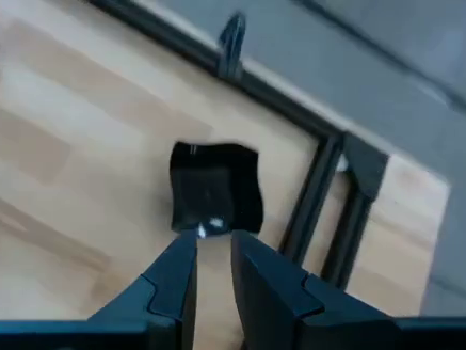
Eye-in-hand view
(1) Quick check: the mini plate at pixel (215, 192) wider than 150 mm?
Solution: No
